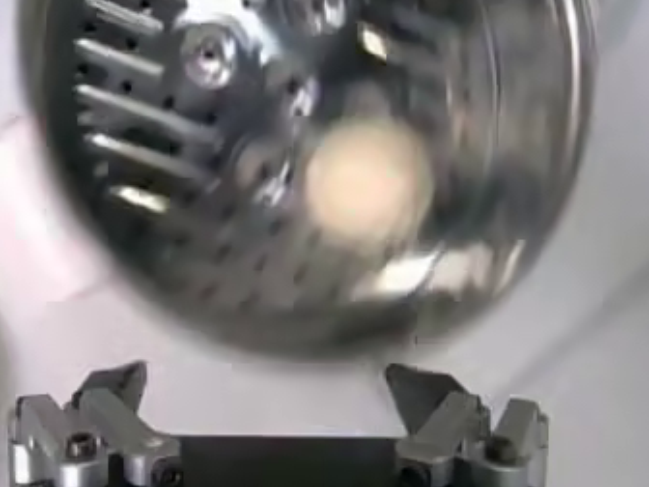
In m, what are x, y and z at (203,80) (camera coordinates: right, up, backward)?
(-0.074, 0.099, -0.374)

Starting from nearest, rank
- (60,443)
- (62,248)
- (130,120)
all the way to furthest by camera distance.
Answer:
(60,443), (130,120), (62,248)

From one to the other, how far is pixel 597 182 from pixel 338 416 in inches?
13.80

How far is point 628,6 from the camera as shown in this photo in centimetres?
67.8

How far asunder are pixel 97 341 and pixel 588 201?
48.9 cm

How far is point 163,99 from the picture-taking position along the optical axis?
0.37 m

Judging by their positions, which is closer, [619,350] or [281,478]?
[281,478]

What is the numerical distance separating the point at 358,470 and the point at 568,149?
0.912 ft

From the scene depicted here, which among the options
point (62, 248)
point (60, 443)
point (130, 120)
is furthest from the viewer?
point (62, 248)

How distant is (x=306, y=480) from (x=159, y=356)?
0.37m

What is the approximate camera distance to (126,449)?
14.6 centimetres

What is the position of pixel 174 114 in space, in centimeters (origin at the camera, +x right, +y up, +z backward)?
(-9.0, 7.7, -37.0)

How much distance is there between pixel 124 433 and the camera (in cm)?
15.2

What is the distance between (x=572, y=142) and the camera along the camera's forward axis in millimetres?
377

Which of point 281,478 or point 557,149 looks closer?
point 281,478

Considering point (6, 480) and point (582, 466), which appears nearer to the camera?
point (6, 480)

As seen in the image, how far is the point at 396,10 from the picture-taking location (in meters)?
0.41

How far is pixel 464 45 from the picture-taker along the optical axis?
417mm

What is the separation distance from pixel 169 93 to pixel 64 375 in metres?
0.24

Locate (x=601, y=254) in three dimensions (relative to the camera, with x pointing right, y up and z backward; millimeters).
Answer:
(271, -10, -668)

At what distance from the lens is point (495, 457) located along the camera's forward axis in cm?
16.1

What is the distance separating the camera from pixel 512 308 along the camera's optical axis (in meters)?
0.63
